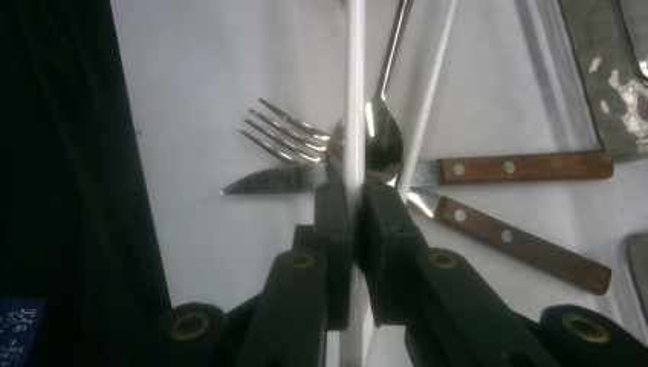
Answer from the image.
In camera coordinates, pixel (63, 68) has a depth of 21.3 centimetres.
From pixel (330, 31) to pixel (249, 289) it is 14.2 centimetres.
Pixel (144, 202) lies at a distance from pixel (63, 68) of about 12.6 centimetres.
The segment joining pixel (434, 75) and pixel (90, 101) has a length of 21.7 centimetres.
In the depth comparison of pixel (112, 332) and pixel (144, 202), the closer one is pixel (144, 202).
